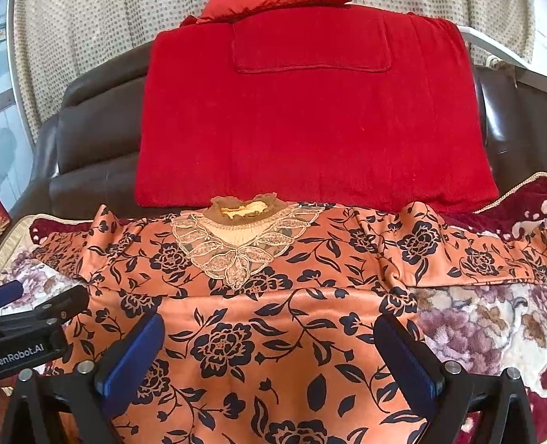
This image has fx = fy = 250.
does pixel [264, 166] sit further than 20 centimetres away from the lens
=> Yes.
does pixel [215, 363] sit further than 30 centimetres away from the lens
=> No.
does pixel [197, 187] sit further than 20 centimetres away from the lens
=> Yes.
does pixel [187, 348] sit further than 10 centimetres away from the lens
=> Yes.
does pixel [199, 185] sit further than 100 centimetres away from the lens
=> No.
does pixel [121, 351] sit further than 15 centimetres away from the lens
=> No.
